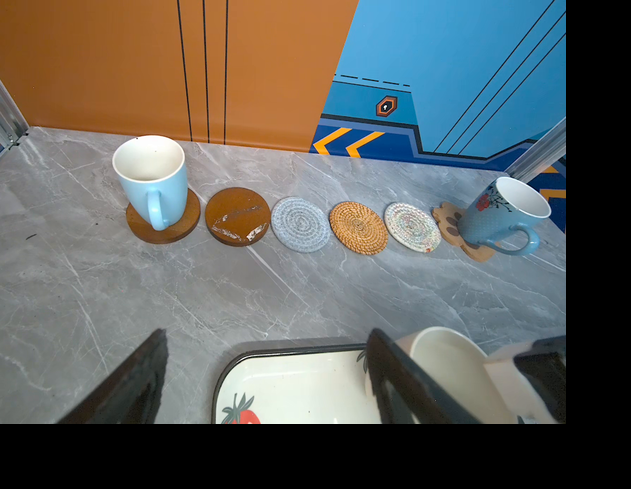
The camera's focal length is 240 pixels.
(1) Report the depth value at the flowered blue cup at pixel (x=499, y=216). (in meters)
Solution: 0.41
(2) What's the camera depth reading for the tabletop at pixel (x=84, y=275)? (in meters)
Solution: 0.30
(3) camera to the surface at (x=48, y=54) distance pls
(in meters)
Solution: 0.37
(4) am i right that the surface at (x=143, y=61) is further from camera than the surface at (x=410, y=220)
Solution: Nope
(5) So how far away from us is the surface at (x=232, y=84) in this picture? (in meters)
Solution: 0.44
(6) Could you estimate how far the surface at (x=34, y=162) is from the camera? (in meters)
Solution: 0.38
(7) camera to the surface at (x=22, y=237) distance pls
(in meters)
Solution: 0.31
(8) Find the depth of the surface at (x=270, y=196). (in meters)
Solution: 0.45
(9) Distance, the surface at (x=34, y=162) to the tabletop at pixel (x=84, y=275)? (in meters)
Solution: 0.25
